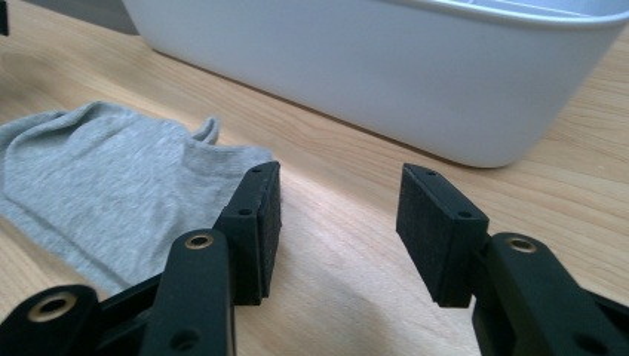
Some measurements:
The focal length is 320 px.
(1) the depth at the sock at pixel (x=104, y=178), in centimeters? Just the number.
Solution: 15.4
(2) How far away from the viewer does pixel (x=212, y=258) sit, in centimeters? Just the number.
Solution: 6.4
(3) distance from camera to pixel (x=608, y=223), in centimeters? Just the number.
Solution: 14.3
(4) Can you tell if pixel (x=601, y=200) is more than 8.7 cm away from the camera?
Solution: Yes.
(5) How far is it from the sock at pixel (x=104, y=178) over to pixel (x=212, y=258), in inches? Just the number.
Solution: 4.8
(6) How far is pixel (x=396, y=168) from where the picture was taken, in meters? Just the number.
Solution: 0.168
